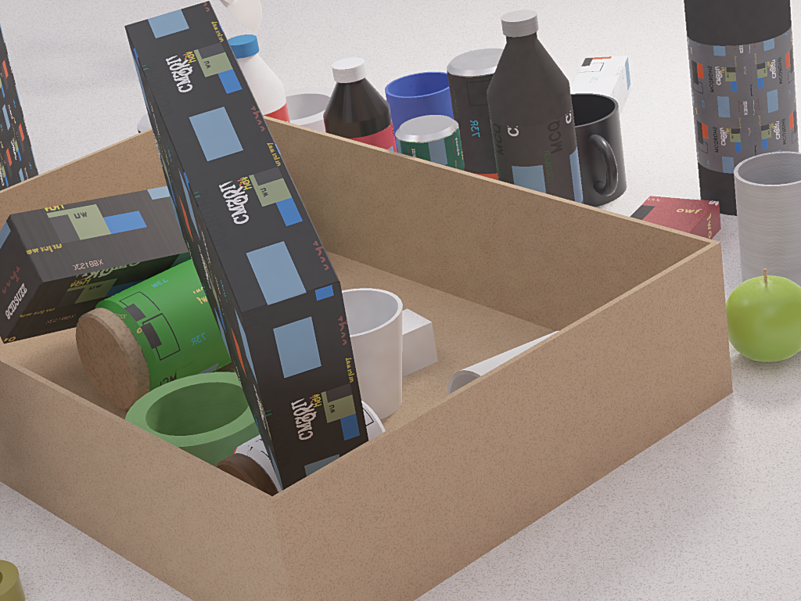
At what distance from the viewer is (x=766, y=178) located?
146.3 cm

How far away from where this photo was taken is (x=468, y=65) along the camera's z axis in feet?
5.51

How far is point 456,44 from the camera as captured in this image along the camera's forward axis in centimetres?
212.9

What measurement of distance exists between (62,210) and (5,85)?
0.44 m

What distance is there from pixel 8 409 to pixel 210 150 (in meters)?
0.28

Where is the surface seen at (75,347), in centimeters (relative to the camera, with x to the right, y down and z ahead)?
(-27.4, 3.9, 154.8)

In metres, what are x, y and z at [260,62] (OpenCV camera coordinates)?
(-0.131, -0.222, 1.717)

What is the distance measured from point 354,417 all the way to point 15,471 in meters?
0.32

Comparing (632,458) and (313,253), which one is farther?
(632,458)

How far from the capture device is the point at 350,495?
109.3 centimetres

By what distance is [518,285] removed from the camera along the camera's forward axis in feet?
4.78

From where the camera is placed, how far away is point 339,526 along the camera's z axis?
1.09m

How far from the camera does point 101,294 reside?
145.1 cm

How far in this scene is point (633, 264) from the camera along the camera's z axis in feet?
4.41

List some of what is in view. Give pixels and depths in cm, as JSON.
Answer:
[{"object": "jar", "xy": [150, 336], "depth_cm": 138.8}]

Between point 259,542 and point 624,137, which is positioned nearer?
point 259,542

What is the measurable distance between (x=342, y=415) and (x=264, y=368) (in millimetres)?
76

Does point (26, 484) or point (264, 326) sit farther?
point (26, 484)
